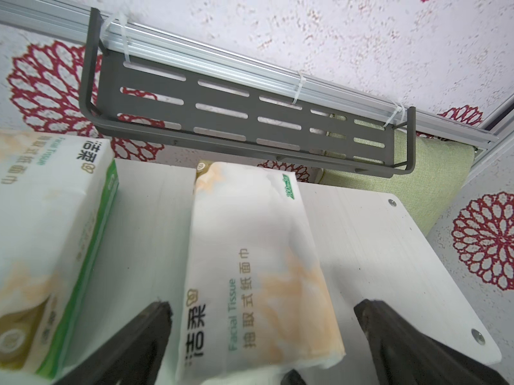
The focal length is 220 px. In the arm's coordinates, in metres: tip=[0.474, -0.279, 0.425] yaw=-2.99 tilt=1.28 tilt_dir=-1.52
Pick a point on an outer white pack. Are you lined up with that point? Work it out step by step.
Outer white pack: pixel (39, 233)
Where the gripper would land, going straight down: (264, 322)
Error right in the picture ~ -0.113 m
Error up in the picture ~ 0.029 m
Picture right, in the arm's axes = (cos(yaw), sin(yaw)) = (cos(-2.99), sin(-2.99)) = (-0.989, -0.151)
Picture up, in the arm's axes = (-sin(yaw), cos(yaw)) = (0.151, -0.989)
Move = error right * picture right + error up * picture up = -0.113 * (-0.989, -0.151) + 0.029 * (0.151, -0.989) = (0.116, -0.012) m
Target = tip + move = (0.474, -0.279) + (0.116, -0.012) = (0.590, -0.291) m
Distance to move = sqrt(0.116**2 + (-0.012)**2) = 0.117 m
Lined up (within 0.02 m)? 0.117 >= 0.02, so no
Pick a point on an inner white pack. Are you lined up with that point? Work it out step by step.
Inner white pack: pixel (253, 260)
Where the gripper would land, going straight down: (264, 322)
Error right in the picture ~ -0.008 m
Error up in the picture ~ 0.029 m
Picture right, in the arm's axes = (cos(yaw), sin(yaw)) = (cos(-2.99), sin(-2.99)) = (-0.989, -0.151)
Picture up, in the arm's axes = (-sin(yaw), cos(yaw)) = (0.151, -0.989)
Move = error right * picture right + error up * picture up = -0.008 * (-0.989, -0.151) + 0.029 * (0.151, -0.989) = (0.012, -0.027) m
Target = tip + move = (0.474, -0.279) + (0.012, -0.027) = (0.486, -0.306) m
Distance to move = sqrt(0.012**2 + (-0.027)**2) = 0.030 m
Lined up (within 0.02 m)? 0.030 >= 0.02, so no
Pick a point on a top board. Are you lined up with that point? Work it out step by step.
Top board: pixel (397, 250)
Where the gripper would land, going straight down: (264, 322)
Error right in the picture ~ 0.166 m
Error up in the picture ~ 0.095 m
Picture right, in the arm's axes = (cos(yaw), sin(yaw)) = (cos(-2.99), sin(-2.99)) = (-0.989, -0.151)
Picture up, in the arm's axes = (-sin(yaw), cos(yaw)) = (0.151, -0.989)
Move = error right * picture right + error up * picture up = 0.166 * (-0.989, -0.151) + 0.095 * (0.151, -0.989) = (-0.150, -0.119) m
Target = tip + move = (0.474, -0.279) + (-0.150, -0.119) = (0.324, -0.398) m
Distance to move = sqrt((-0.150)**2 + (-0.119)**2) = 0.191 m
Lined up (within 0.02 m)? 0.191 >= 0.02, so no
